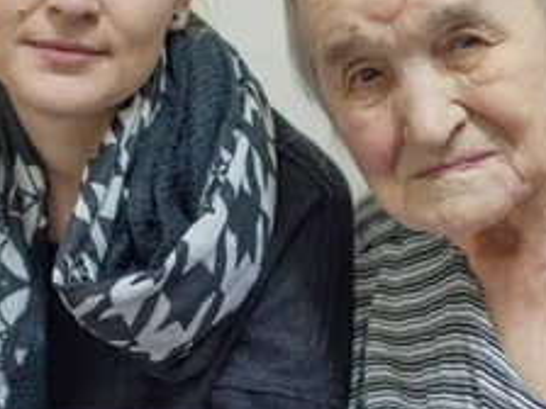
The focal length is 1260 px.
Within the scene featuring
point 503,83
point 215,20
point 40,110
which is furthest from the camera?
point 215,20

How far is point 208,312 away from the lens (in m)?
1.01

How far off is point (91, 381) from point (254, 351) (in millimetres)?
168

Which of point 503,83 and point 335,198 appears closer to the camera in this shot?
point 503,83

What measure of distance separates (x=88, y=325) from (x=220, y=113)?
21 cm

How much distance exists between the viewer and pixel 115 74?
1047 mm

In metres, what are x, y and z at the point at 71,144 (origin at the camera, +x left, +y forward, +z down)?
(0.18, 1.10, -0.05)

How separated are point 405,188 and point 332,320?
16 cm

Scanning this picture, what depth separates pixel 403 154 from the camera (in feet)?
3.05

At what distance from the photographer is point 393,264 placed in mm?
1025

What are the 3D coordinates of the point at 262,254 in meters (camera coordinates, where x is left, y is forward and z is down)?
(0.01, 1.03, 0.04)

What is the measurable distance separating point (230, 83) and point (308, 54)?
0.36 ft

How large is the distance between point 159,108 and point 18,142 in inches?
5.8

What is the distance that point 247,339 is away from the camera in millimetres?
1053

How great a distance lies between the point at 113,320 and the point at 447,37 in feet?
1.12

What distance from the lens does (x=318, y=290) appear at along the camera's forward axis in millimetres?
1053

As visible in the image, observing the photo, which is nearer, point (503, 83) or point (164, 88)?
point (503, 83)

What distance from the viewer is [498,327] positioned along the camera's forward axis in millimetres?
946

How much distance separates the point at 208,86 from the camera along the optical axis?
3.54 ft

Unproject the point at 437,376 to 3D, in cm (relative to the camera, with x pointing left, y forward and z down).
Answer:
(-12, 95, 13)

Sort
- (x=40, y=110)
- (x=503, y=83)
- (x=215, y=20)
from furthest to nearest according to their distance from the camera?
(x=215, y=20) → (x=40, y=110) → (x=503, y=83)

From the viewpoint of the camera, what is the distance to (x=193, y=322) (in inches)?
39.5
